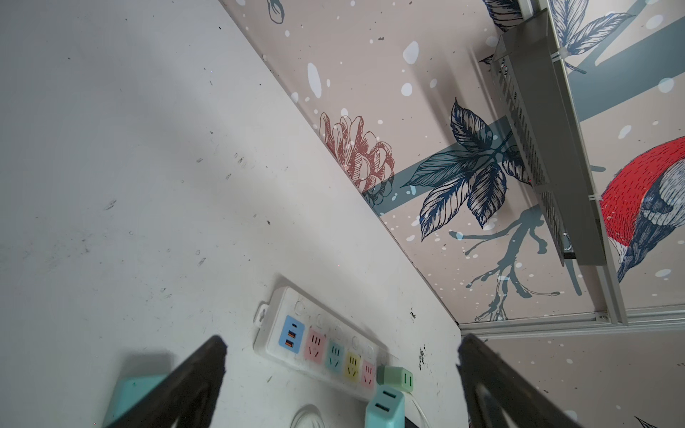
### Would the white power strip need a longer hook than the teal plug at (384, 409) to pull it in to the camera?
yes

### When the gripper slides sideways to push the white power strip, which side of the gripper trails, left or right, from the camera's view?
right

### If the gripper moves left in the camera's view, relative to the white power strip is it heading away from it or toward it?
toward it

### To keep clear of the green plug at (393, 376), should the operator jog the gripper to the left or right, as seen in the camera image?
left

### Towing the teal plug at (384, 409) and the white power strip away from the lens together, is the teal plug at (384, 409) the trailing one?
yes

